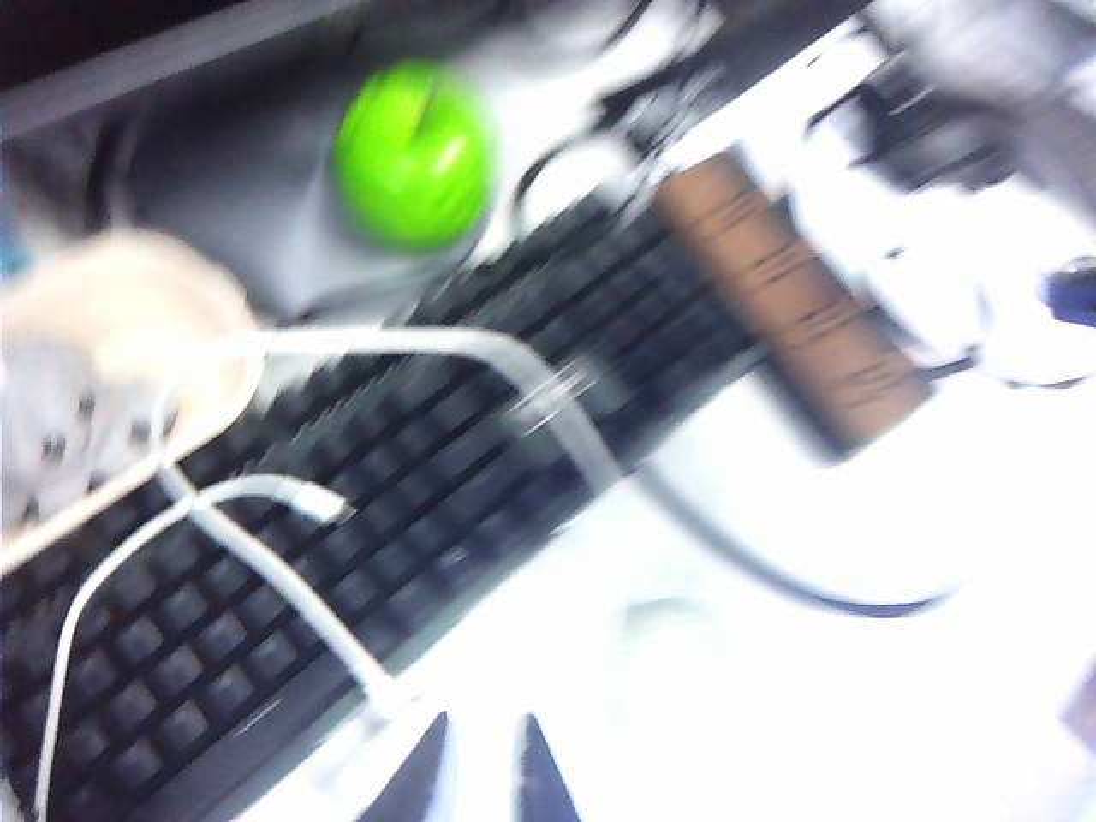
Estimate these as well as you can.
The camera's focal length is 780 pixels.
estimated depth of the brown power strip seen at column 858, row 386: 0.42 m
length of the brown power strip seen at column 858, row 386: 0.19 m
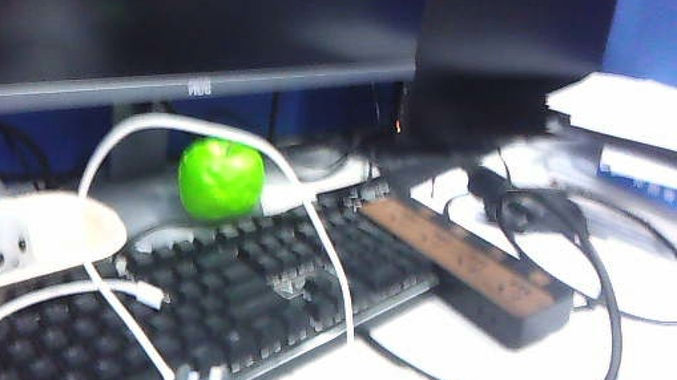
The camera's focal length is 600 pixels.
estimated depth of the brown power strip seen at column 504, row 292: 0.47 m
